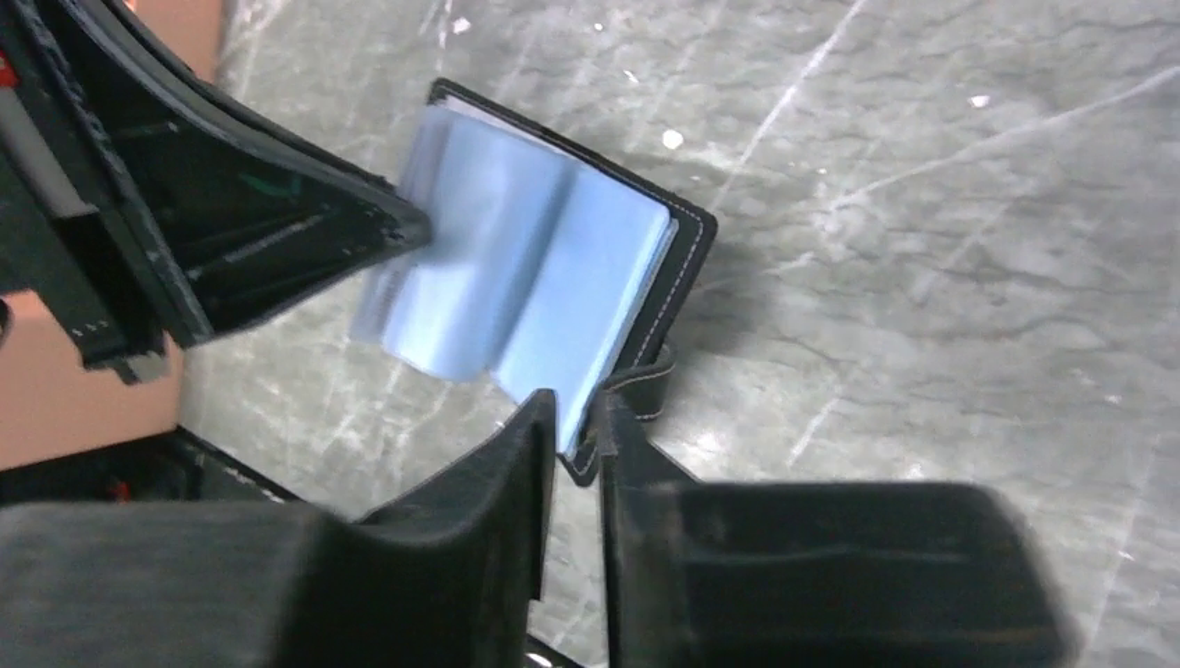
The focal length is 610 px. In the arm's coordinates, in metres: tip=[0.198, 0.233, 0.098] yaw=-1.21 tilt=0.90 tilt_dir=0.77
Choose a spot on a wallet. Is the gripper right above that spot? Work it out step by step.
Wallet: at (539, 295)
Where the gripper would land: (668, 374)
Offset right in the picture ≈ -0.057 m
Offset up in the picture ≈ 0.026 m
Picture right, in the arm's axes = (cos(yaw), sin(yaw)) = (cos(-1.21), sin(-1.21)) = (0.353, -0.936)
Picture up, in the arm's axes = (-sin(yaw), cos(yaw)) = (0.936, 0.353)
Move = offset right · picture right + offset up · picture up = -0.057 · (0.353, -0.936) + 0.026 · (0.936, 0.353) = (0.004, 0.063) m
Goal = tip + move = (0.198, 0.233) + (0.004, 0.063) = (0.202, 0.296) m
Length of the move = √(0.004² + 0.063²) = 0.063 m
Lined up (within 0.02 m)? 0.063 ≥ 0.02, so no
